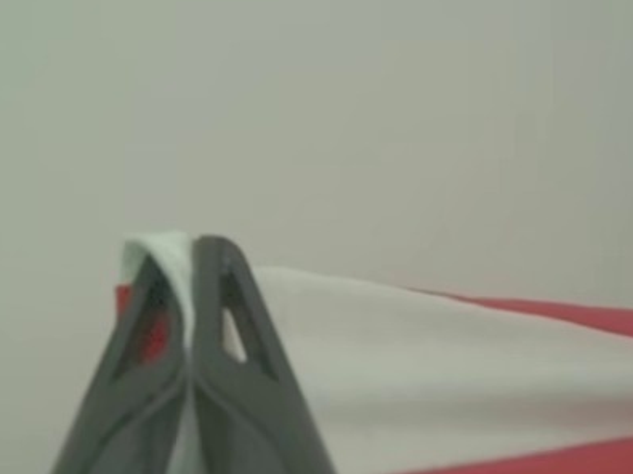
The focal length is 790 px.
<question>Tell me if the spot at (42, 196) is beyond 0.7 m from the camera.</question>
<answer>no</answer>
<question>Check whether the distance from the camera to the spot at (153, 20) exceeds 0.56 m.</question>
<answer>no</answer>
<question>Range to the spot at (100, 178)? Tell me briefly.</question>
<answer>The spot at (100, 178) sits about 0.399 m away.</answer>
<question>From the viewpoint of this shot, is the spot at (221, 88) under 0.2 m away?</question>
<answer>no</answer>
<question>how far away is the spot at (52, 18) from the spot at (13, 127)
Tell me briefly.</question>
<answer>Looks like 0.060 m.</answer>
